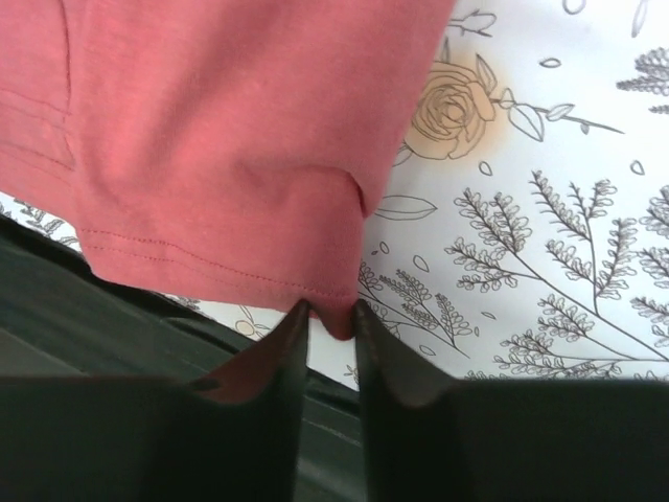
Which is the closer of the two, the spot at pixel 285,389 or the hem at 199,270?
spot at pixel 285,389
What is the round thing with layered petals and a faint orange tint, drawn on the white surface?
A printed rose
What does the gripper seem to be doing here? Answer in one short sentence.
It seems to be gripping the corner of a garment, perhaps to fold or move it.
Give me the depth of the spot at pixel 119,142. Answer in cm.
13.0
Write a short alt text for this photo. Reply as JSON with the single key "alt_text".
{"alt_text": "A dark gripper at the edge of a reddish-pink garment lying on white fabric with a floral line pattern"}
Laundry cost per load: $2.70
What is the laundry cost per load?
$2.70
